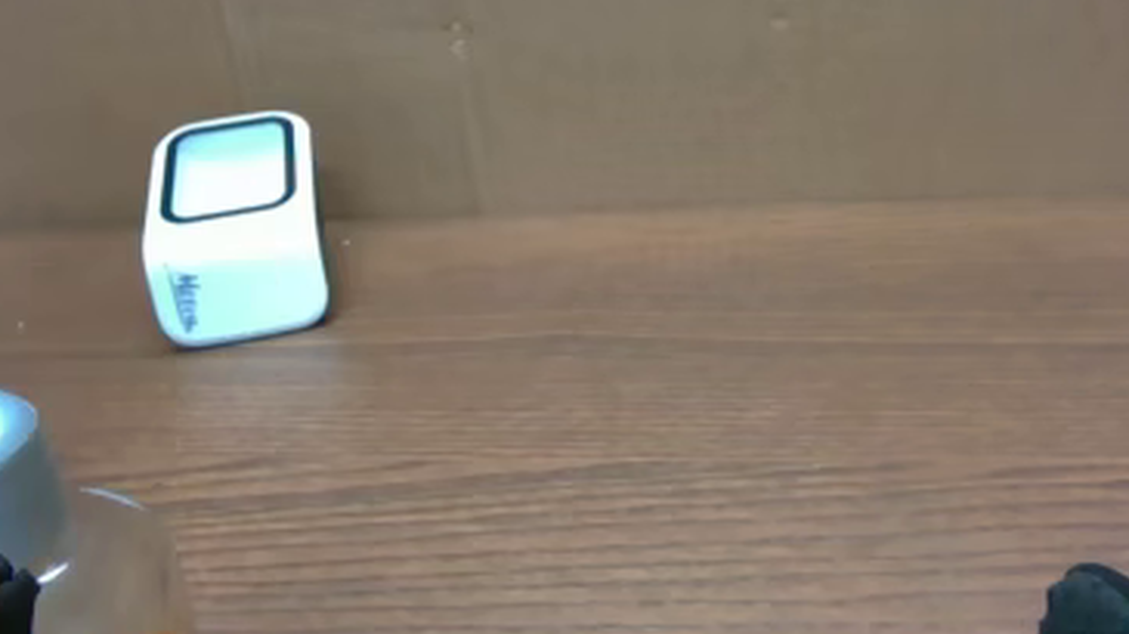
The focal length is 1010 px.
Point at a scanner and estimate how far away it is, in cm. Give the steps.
Position in the image: (239, 224)
Edge pixels: (144, 241), (318, 219)
Span in the image = √((318 - 144)² + (241 - 219)²) = 175 px
Real span ≈ 8.9 cm
Distance = focal length × real span / span in the image = 1010 × 8.9 / 175 = 51.4 cm
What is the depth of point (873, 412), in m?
0.421
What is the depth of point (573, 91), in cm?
60.9
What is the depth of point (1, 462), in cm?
17.7
